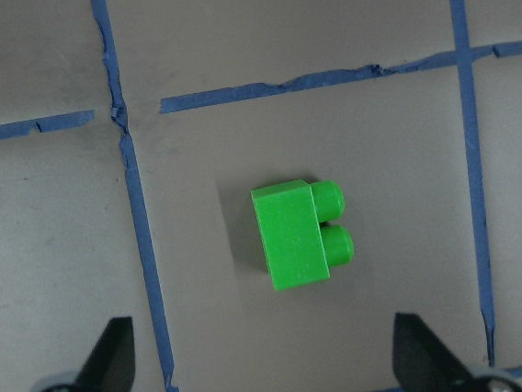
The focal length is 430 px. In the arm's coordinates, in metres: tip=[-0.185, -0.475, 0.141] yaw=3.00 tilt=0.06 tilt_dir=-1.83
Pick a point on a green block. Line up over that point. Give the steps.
Green block: pixel (302, 248)
Going straight down, the gripper lands at: (245, 241)
Offset right in the picture ~ 0.036 m
Offset up in the picture ~ 0.002 m
Picture right, in the arm's axes = (cos(yaw), sin(yaw)) = (cos(3.00), sin(3.00)) = (-0.990, 0.141)
Picture up, in the arm's axes = (-sin(yaw), cos(yaw)) = (-0.141, -0.990)
Move = offset right * picture right + offset up * picture up = 0.036 * (-0.990, 0.141) + 0.002 * (-0.141, -0.990) = (-0.036, 0.003) m
Target = tip + move = (-0.185, -0.475) + (-0.036, 0.003) = (-0.221, -0.472) m
Length of the move = sqrt((-0.036)**2 + 0.003**2) = 0.036 m
Lined up before the move (within 0.02 m)? 0.036 >= 0.02, so no
